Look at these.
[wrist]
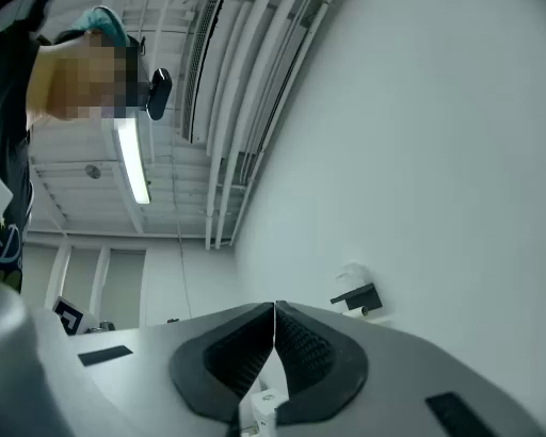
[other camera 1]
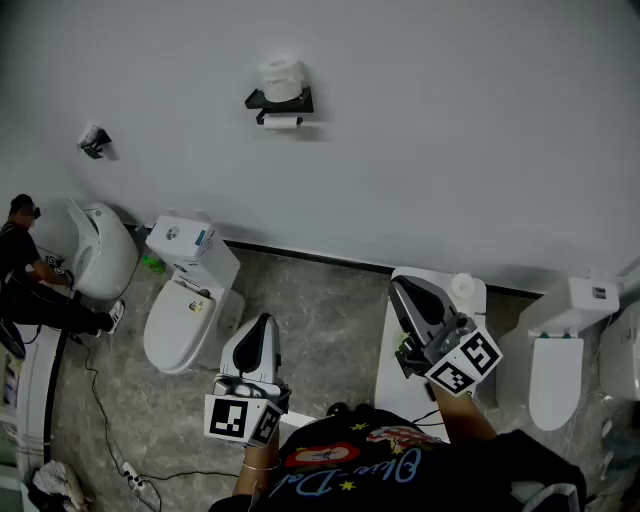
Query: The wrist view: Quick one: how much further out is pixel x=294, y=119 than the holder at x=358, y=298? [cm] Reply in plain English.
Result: Roughly 58.4 centimetres farther from the camera.
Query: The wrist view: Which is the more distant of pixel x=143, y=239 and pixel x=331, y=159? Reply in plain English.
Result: Pixel x=143, y=239, by depth.
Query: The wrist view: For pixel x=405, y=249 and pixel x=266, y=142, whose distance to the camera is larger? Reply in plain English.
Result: That would be pixel x=266, y=142.
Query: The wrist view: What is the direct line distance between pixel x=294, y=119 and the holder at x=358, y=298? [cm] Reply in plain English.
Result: ~126.4 centimetres
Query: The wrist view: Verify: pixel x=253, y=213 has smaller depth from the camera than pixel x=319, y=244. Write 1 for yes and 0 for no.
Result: 0
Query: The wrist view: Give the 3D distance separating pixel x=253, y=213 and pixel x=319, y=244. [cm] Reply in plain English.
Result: Roughly 124.8 centimetres.
